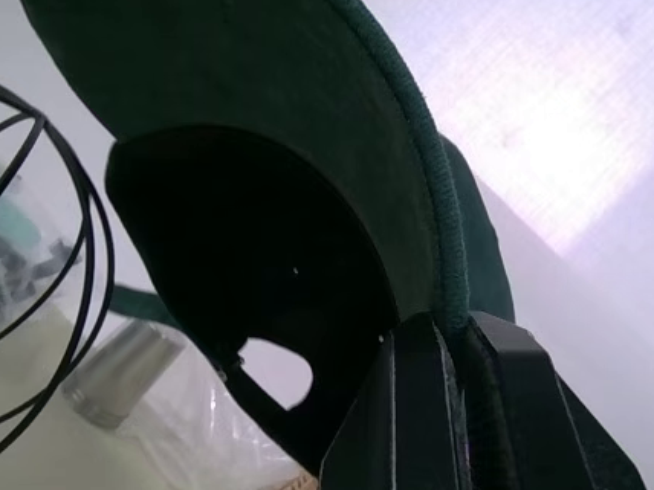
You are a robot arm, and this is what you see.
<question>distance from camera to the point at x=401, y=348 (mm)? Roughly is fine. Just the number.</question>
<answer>79</answer>
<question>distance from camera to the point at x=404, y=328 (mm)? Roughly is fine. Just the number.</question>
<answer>85</answer>
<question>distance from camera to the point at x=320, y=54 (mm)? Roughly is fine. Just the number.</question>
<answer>105</answer>
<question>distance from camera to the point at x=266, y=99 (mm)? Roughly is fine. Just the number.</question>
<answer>140</answer>
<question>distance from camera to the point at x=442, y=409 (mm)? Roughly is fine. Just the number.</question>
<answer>67</answer>
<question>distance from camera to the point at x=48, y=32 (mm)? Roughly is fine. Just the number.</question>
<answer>163</answer>
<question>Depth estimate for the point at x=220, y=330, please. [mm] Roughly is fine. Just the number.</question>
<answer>216</answer>
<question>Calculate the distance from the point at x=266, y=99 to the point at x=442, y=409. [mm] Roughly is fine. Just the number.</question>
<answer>93</answer>
